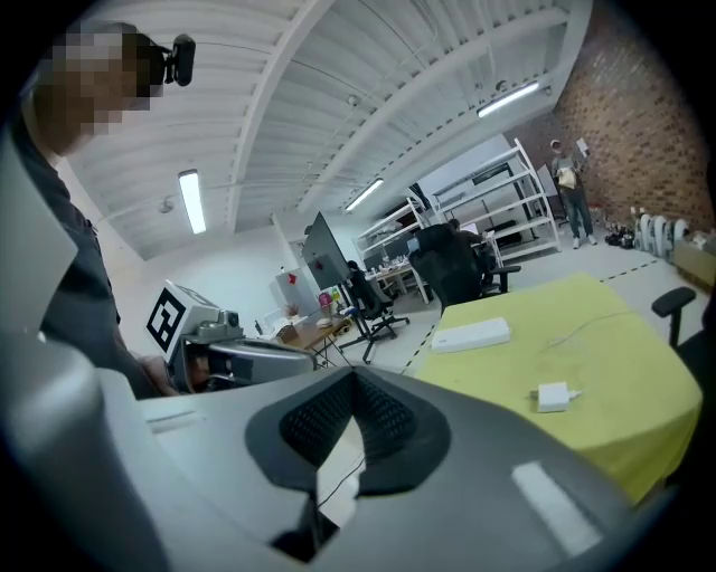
point (x=317, y=178)/point (x=472, y=159) farther from lens - point (x=472, y=159)
depth order point (x=217, y=356) vs point (x=446, y=378) - farther - point (x=446, y=378)
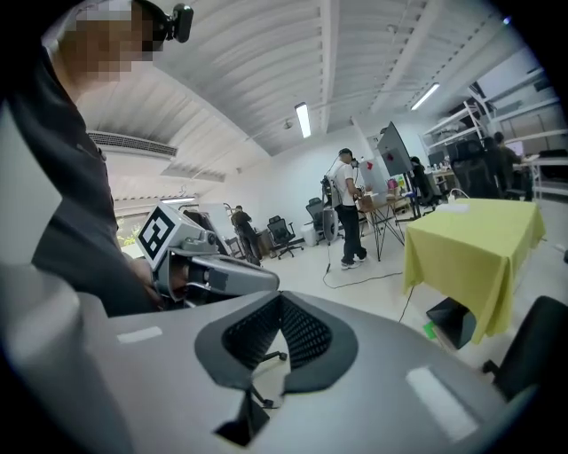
depth order point (x=375, y=191) vs point (x=287, y=221) - farther - point (x=287, y=221)
